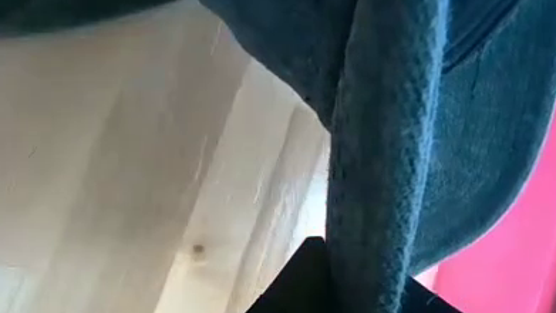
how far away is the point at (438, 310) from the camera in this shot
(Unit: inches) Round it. That's 3 in.
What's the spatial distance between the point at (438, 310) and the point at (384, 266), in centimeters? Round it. About 1 cm apart.
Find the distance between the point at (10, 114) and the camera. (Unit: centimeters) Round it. About 14 cm.
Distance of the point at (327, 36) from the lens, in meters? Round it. Roughly 0.08 m.
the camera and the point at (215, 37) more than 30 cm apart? no
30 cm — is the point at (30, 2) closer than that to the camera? yes
